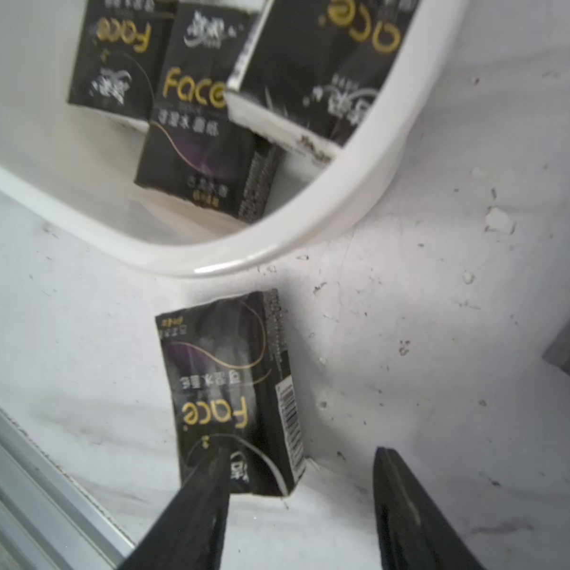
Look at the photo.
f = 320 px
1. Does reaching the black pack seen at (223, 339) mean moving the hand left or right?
left
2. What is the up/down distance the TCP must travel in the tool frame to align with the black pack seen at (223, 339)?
up: 24 millimetres
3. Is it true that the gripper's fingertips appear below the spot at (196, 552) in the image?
no
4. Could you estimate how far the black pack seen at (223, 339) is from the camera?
108 millimetres
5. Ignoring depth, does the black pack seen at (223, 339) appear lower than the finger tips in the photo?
no
